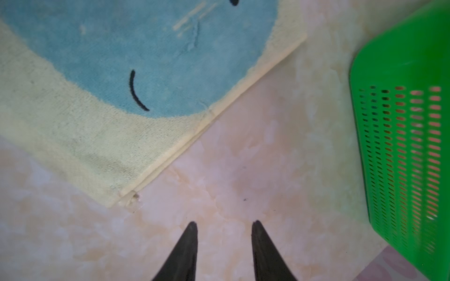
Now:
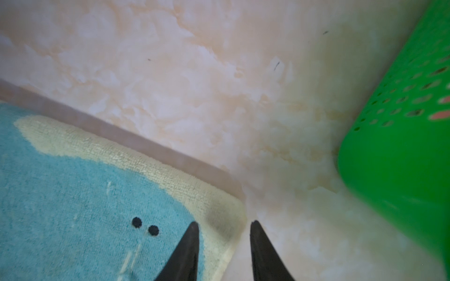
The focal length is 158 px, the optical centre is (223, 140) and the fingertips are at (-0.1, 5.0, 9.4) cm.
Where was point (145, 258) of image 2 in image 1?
[216, 15]
